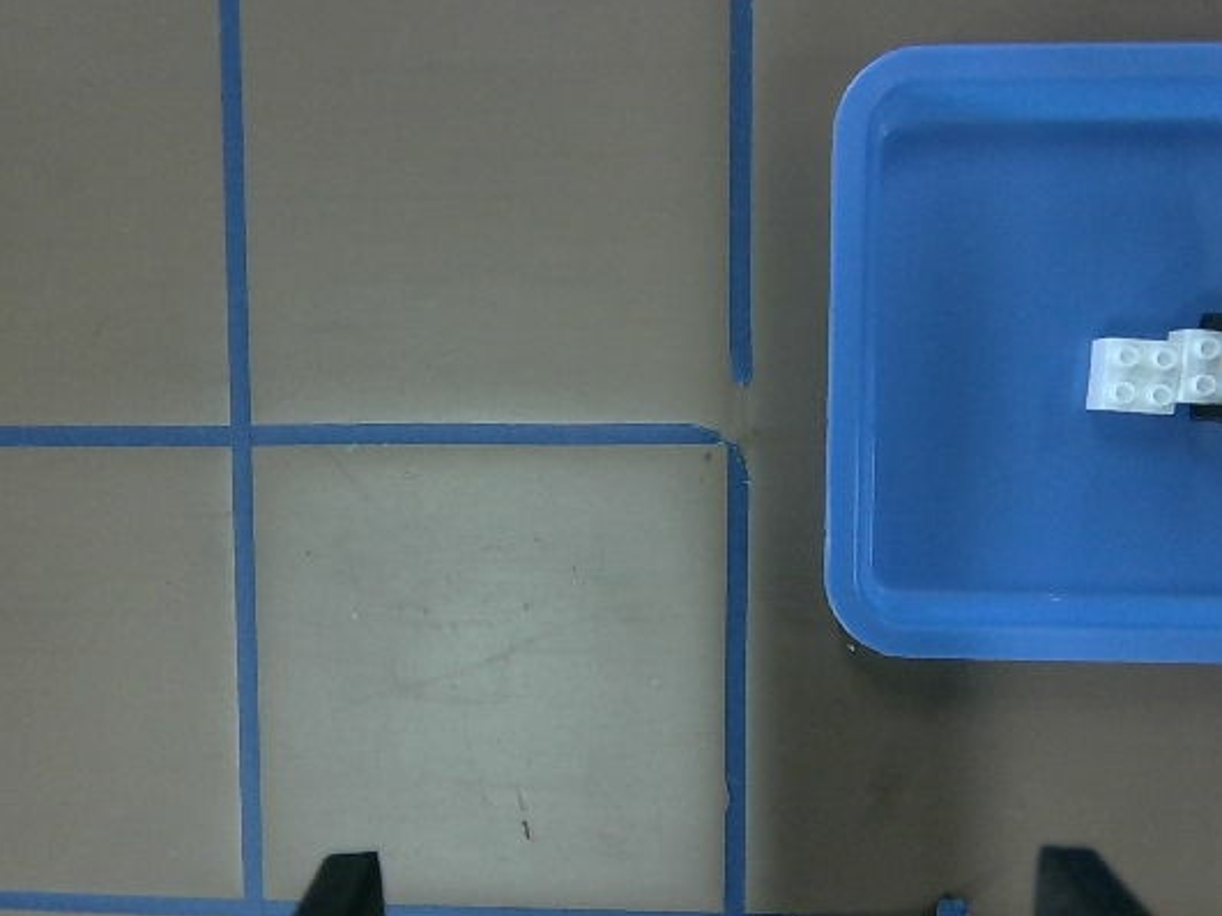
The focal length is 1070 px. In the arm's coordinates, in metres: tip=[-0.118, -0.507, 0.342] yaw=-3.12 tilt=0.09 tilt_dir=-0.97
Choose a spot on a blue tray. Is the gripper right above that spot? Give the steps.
Blue tray: at (1043, 199)
Where the gripper would land: (702, 571)
Gap right in the picture ≈ 0.159 m
Gap up in the picture ≈ 0.172 m
Picture right, in the arm's axes = (cos(yaw), sin(yaw)) = (cos(-3.12), sin(-3.12)) = (-1.000, -0.022)
Picture up, in the arm's axes = (-sin(yaw), cos(yaw)) = (0.022, -1.000)
Move = gap right × picture right + gap up × picture up = 0.159 × (-1.000, -0.022) + 0.172 × (0.022, -1.000) = (-0.155, -0.175) m
Target = tip + move = (-0.118, -0.507) + (-0.155, -0.175) = (-0.273, -0.682) m
Distance to move = √((-0.155)² + (-0.175)²) = 0.234 m
Lined up (within 0.02 m)? 0.234 ≥ 0.02, so no
